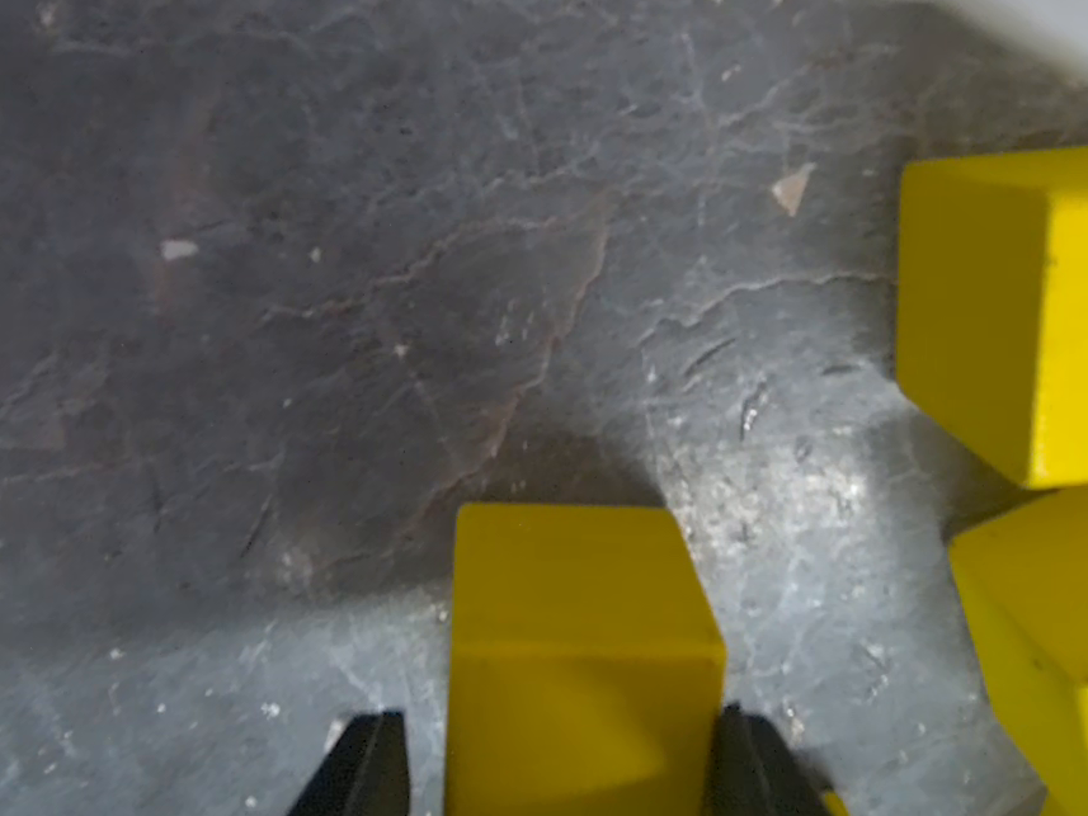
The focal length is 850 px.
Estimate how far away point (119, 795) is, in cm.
11.7
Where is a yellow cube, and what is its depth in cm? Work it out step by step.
Pixel: (574, 603)
Edges: (449, 710), (715, 721)
Apparent size = sqrt((715 - 449)^2 + (721 - 710)^2) = 266 px
Real size ≈ 2.8 cm
Depth = focal length * real size / apparent size = 850 * 2.8 / 266 = 8.9 cm
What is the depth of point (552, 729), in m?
0.090
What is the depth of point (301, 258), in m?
0.103
